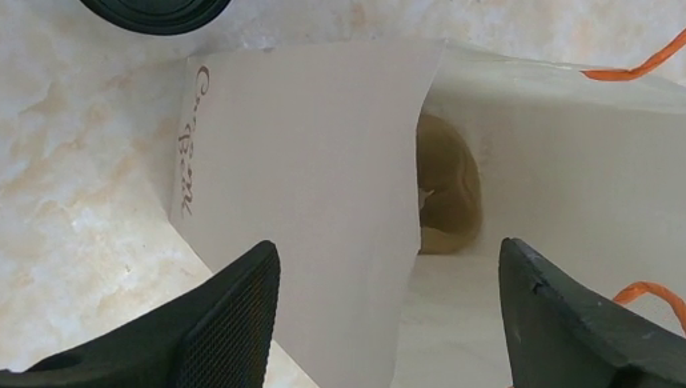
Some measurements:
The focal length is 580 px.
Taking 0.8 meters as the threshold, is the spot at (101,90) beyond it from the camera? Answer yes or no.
No.

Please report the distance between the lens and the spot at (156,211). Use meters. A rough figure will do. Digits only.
0.39

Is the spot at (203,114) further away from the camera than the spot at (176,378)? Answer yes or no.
Yes.

